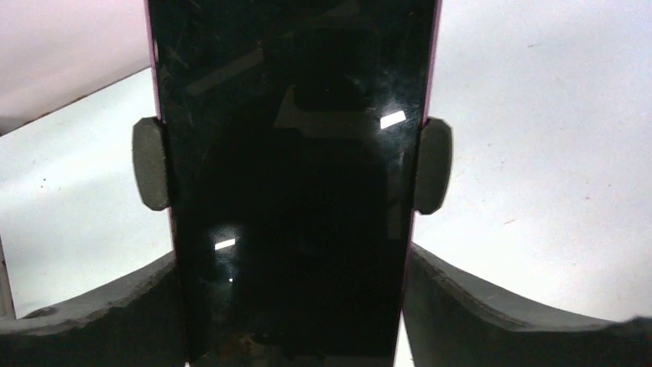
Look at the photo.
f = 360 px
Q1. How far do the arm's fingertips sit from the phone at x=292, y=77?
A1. 7.9 cm

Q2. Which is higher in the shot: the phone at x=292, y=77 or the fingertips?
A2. the phone at x=292, y=77

